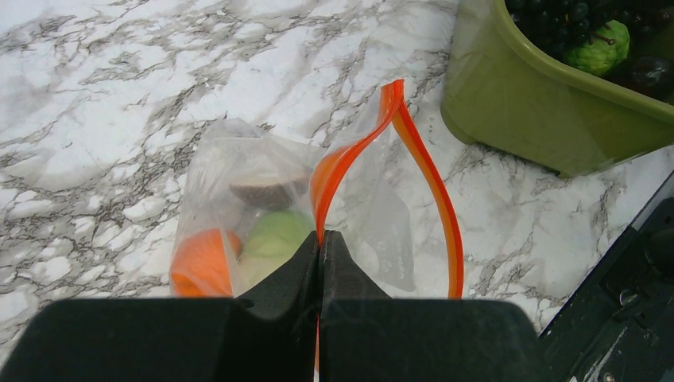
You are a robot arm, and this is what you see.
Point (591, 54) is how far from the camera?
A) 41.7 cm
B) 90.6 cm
A)
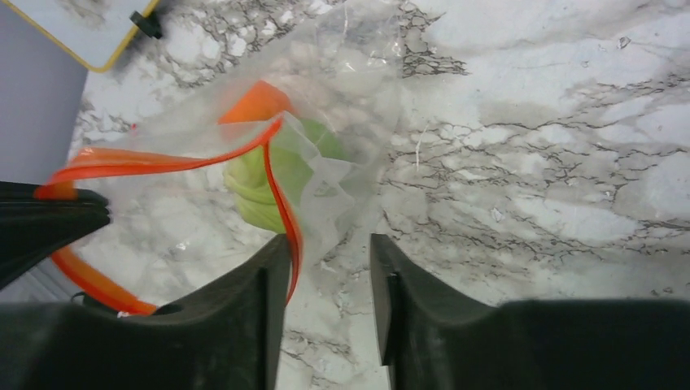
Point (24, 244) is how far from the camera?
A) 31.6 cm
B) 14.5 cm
B)
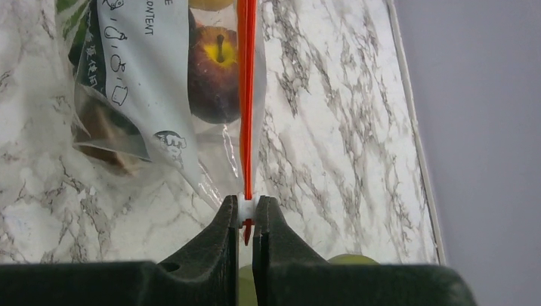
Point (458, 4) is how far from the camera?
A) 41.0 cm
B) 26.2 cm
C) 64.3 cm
C)
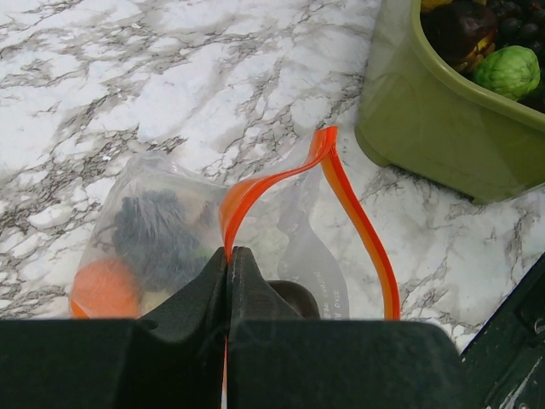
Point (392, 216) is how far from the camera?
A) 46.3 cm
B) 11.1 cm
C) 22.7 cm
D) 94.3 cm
A)
